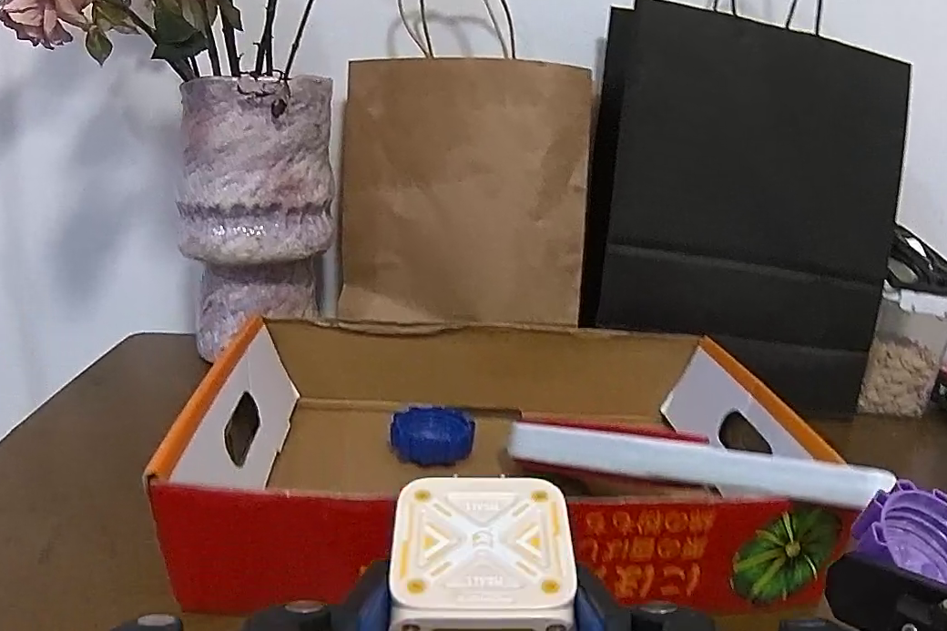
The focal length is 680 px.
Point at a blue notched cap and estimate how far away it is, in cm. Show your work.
Position in the image: (433, 432)
Opposite edges: (389, 437), (474, 437)
Span in pixels = 474 − 389 = 85 px
Real span ≈ 5.4 cm
Distance = focal length × real span / span in pixels = 680 × 5.4 / 85 = 43.2 cm
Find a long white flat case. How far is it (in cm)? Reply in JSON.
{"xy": [697, 466], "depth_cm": 31.7}
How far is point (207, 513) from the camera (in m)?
0.257
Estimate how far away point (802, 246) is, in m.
0.500
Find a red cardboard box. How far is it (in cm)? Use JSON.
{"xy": [324, 559], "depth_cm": 27.2}
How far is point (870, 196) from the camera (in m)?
0.479
